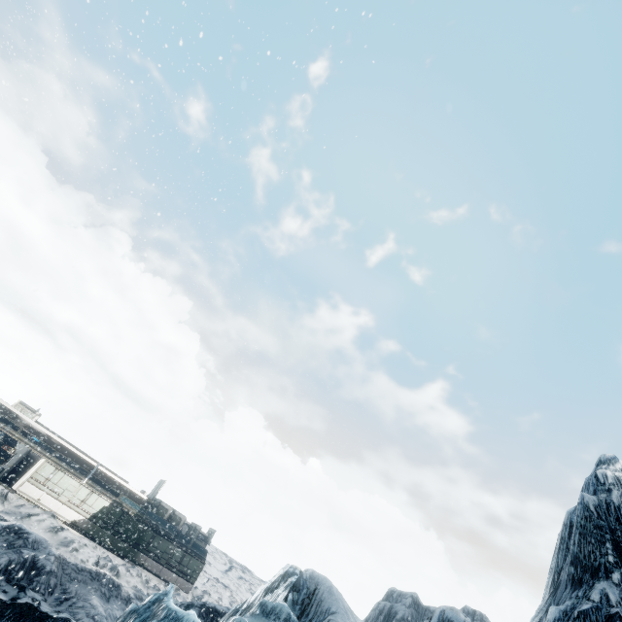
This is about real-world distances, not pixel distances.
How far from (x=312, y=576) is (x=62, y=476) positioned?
31275 mm

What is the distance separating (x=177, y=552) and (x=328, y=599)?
105ft

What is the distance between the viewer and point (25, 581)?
13.4 metres

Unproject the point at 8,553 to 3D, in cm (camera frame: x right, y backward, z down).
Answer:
(-1365, -1402, 1093)

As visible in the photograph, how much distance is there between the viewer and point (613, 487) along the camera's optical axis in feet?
59.1

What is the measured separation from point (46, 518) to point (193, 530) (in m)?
14.2

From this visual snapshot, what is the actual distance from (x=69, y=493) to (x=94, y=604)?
17.7 meters

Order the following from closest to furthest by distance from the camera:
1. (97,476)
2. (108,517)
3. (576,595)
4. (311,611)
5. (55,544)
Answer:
(311,611) → (576,595) → (55,544) → (108,517) → (97,476)

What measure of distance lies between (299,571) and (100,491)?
30.6 meters

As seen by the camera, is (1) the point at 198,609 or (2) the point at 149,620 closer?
(2) the point at 149,620

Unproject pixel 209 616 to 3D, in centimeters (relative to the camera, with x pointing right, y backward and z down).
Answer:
(-666, -2041, 2006)

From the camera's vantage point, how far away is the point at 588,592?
555 inches

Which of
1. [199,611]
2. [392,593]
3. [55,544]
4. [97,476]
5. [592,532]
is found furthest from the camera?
[392,593]

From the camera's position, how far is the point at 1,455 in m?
32.2

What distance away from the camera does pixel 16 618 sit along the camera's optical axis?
964 cm

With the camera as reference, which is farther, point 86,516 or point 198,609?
point 86,516

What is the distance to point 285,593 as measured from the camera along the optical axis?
709 centimetres

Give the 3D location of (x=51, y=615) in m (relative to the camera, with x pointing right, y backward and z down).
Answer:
(-8.61, -10.30, 10.09)

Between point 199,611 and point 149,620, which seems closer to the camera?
point 149,620

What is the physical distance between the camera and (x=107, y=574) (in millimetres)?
16656

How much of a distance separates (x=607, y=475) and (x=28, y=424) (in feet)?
152

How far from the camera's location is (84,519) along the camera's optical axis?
27.6 metres

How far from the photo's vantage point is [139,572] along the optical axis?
25.8 m
